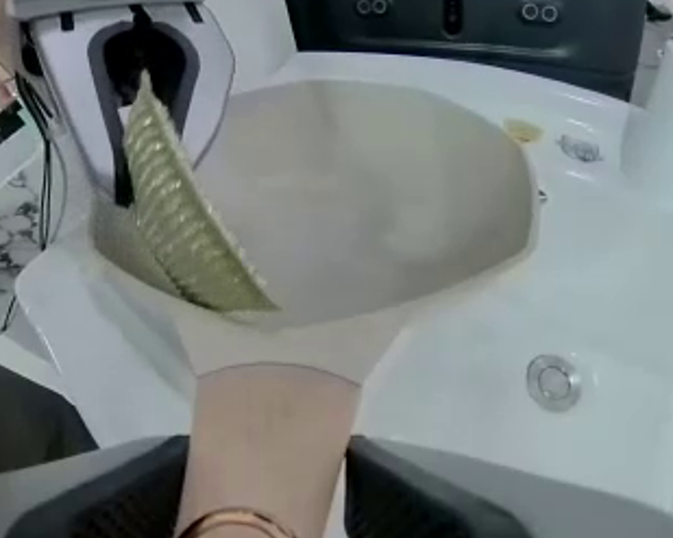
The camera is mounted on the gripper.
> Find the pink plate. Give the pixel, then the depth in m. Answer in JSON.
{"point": null, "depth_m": null}
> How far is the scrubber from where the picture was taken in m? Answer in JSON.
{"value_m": 0.103}
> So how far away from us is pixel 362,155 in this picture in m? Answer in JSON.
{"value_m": 0.316}
